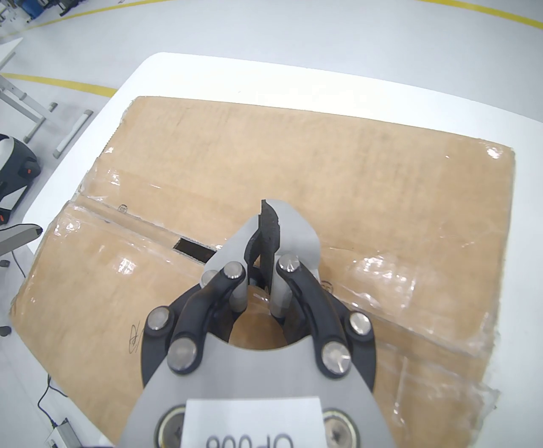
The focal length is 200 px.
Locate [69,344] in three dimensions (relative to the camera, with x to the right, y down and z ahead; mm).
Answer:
(-133, 88, 131)

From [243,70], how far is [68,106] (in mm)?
2310

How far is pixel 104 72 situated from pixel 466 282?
271.3 cm

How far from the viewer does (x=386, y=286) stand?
0.10 meters

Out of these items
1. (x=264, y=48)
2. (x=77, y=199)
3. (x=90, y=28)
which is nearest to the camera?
(x=77, y=199)

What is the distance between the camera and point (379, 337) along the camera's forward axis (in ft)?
0.29

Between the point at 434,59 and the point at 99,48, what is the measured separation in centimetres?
306.7

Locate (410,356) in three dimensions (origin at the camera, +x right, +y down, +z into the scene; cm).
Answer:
(6.6, 6.2, 8.4)

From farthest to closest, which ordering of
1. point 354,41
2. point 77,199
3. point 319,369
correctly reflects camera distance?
point 354,41
point 77,199
point 319,369

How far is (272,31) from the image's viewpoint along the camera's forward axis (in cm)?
141.3

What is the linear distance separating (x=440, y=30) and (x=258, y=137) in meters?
1.80

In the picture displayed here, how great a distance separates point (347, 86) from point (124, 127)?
355 millimetres

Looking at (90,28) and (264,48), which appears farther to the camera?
(90,28)

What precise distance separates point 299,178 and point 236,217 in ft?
0.15

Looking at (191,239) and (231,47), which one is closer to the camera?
(191,239)

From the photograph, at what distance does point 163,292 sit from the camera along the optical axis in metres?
0.12

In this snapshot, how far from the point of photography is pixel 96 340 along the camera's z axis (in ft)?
0.42

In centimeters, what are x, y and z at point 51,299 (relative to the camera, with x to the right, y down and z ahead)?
(-16.0, 6.2, 14.5)

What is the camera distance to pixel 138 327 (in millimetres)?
122

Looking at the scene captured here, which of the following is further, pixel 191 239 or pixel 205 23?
pixel 205 23

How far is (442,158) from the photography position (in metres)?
0.11

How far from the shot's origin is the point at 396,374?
0.275 ft

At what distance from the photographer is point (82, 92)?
5.829ft
